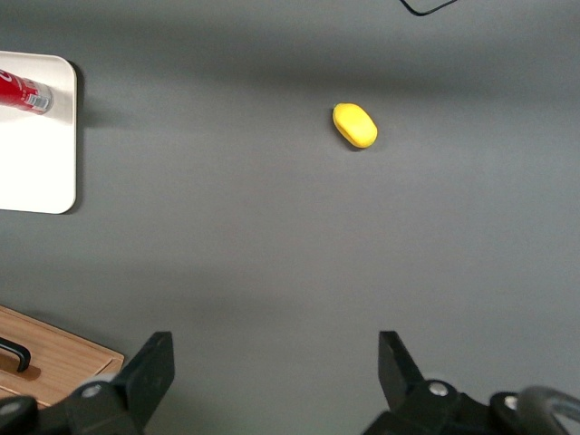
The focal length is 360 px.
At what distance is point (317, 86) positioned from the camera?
0.566m

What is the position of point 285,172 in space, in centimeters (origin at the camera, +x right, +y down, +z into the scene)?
(-1.7, -6.8, 58.4)

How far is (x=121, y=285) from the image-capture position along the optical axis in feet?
1.994

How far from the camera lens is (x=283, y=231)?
600mm

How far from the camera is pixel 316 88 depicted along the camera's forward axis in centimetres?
56.6

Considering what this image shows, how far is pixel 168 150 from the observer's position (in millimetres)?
575

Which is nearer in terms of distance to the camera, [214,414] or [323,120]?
[323,120]

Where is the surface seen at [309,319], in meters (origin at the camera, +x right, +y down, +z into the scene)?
(0.024, 0.182, 0.624)

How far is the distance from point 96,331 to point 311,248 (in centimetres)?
39.3

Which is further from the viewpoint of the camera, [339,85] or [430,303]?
[430,303]

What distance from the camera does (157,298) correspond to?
24.10 inches

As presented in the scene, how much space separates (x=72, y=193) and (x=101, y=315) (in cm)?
21.1

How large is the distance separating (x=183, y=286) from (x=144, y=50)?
1.245ft

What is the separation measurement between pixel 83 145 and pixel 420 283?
0.598 m

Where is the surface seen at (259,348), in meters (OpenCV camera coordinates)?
(-0.063, 0.234, 0.630)

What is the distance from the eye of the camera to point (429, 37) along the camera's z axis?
559mm

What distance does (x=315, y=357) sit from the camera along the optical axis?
636 millimetres

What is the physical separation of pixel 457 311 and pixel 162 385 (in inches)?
24.12

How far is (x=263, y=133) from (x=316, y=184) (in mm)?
118

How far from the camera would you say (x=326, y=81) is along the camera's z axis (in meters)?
0.565
